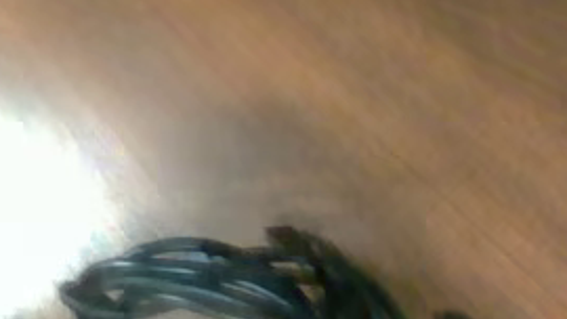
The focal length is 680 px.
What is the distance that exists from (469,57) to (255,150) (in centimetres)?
11.7

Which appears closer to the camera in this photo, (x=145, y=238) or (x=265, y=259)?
(x=265, y=259)

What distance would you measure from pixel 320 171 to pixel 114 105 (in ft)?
0.472

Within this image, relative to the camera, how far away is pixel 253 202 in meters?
0.366

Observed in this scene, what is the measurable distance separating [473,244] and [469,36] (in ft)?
0.341

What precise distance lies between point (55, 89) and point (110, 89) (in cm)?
4.7

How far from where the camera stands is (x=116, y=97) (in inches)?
16.63

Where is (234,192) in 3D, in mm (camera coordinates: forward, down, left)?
(373, 17, 28)

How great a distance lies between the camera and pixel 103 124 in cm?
41.8

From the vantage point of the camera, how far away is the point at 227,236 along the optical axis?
365 mm

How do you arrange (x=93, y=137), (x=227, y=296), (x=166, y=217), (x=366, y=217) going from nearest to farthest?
(x=227, y=296) < (x=366, y=217) < (x=166, y=217) < (x=93, y=137)

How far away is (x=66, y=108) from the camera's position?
1.423ft

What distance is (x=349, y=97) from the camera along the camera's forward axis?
1.207ft

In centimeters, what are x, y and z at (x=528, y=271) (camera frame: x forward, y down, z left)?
(31.4, 4.6, -9.9)

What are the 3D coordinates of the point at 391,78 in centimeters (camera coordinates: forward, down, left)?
(36.4, -4.2, -5.4)

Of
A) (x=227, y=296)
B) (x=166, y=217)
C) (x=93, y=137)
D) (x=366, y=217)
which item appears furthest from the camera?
(x=93, y=137)

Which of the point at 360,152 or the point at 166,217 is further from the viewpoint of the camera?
the point at 166,217

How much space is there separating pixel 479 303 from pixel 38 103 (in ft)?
0.968

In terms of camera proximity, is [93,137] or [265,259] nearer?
[265,259]

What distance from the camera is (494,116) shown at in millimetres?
340

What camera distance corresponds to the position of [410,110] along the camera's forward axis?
35.5cm

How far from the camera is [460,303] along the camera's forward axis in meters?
0.319

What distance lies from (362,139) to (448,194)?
4.9cm
